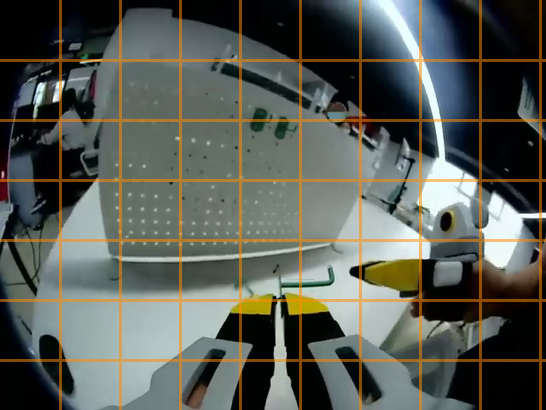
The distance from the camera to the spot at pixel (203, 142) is 27 cm.
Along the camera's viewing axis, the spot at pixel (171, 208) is 29 cm out.
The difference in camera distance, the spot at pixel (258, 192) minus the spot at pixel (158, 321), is 17 cm.
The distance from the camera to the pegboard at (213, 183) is 31 cm.
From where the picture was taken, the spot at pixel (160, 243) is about 31 cm away.
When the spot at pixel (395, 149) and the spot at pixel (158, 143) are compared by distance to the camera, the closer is the spot at pixel (158, 143).
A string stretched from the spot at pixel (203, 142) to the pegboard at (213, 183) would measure 8 cm.
